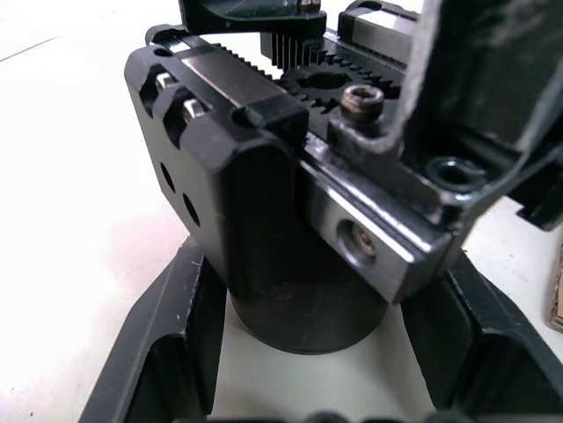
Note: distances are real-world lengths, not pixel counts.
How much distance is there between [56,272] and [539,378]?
121 millimetres

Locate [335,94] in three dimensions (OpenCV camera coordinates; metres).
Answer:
(0.009, -0.020, 0.061)

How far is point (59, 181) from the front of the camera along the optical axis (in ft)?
0.439

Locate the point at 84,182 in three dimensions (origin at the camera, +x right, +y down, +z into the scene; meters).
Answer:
(-0.076, -0.010, 0.132)

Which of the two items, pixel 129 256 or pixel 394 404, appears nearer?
pixel 394 404

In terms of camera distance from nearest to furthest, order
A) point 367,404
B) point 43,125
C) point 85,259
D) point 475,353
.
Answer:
point 475,353 → point 367,404 → point 85,259 → point 43,125

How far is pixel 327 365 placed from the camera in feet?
0.283

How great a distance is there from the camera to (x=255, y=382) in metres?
0.084

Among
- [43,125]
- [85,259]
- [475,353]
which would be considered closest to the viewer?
[475,353]

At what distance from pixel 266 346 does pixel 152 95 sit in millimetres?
65

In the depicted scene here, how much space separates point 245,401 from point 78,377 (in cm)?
4.2

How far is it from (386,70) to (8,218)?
0.132m

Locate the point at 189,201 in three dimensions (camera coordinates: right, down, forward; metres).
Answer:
(-0.016, -0.002, 0.062)

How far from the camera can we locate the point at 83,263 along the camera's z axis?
107 mm

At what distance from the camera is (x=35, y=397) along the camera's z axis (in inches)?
3.20

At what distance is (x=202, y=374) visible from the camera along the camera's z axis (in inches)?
2.53

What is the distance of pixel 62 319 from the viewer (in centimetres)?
9.4

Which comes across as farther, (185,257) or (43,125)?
(43,125)

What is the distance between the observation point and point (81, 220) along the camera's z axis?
119 mm

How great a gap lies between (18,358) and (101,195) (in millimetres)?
59

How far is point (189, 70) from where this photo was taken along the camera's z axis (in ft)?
0.201

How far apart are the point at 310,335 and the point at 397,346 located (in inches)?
1.00

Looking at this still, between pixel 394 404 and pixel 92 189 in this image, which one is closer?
pixel 394 404
